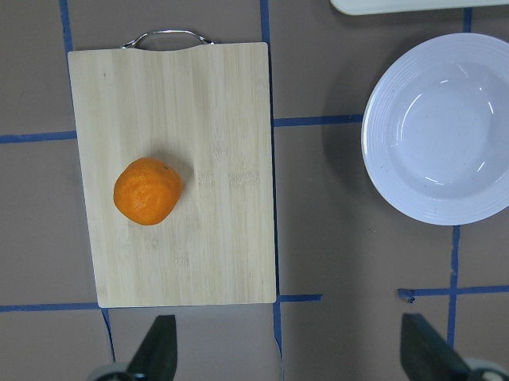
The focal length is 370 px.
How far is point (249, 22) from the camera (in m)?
0.440
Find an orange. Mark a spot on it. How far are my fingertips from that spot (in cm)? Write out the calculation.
Where the fingertips would meet: pixel (285, 323), depth ≈ 16.0 cm
Orange: pixel (148, 191), depth ≈ 40.9 cm
Ahead = object depth - fingertip depth = 40.9 - 16.0 = 24.9 cm
Right of the fingertips ≈ -13.4 cm
Down from the fingertips ≈ -5.6 cm
Total distance = √(ahead² + right² + down²) = √(24.9² + (-13.4)² + (-5.6)²) = 28.8 cm
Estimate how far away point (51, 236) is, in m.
0.494
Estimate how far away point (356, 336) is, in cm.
51.4
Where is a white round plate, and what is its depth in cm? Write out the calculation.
Pixel: (441, 127)
Edges: (435, 38), (435, 224)
Apparent size = 224 - 38 = 186 px
True size ≈ 22.0 cm
Depth = focal length · true size / apparent size = 370 · 22.0 / 186 = 43.8 cm
